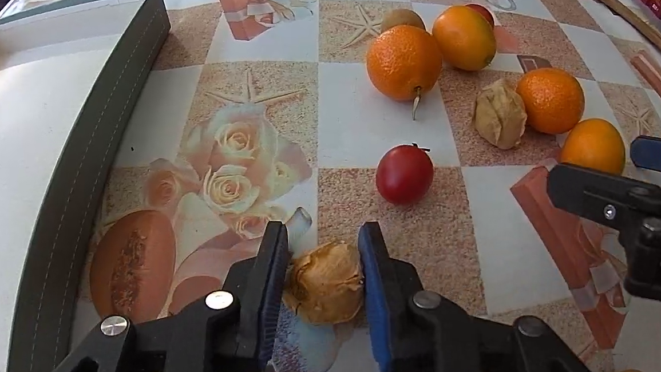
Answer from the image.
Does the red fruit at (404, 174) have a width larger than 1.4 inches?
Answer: No.
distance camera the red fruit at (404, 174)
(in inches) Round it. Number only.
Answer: 5
